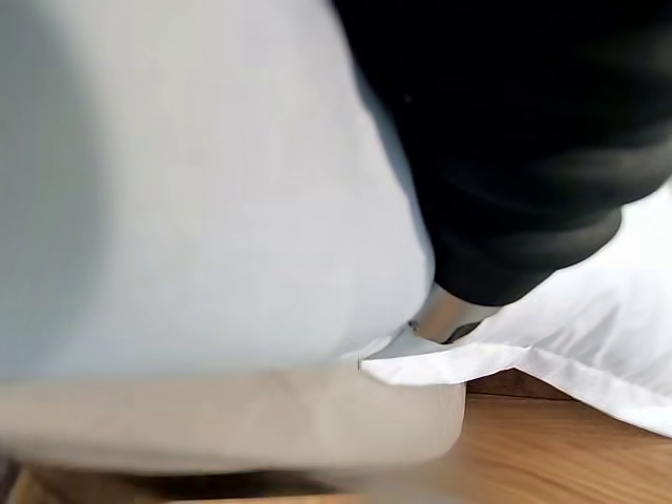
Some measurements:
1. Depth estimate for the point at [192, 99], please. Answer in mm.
74 mm
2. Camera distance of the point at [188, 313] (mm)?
96 mm
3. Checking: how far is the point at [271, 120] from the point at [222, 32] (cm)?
2.0 cm
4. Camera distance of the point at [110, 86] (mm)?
66 mm
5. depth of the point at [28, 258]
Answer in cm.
7.5 cm
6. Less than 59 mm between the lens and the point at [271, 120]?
no
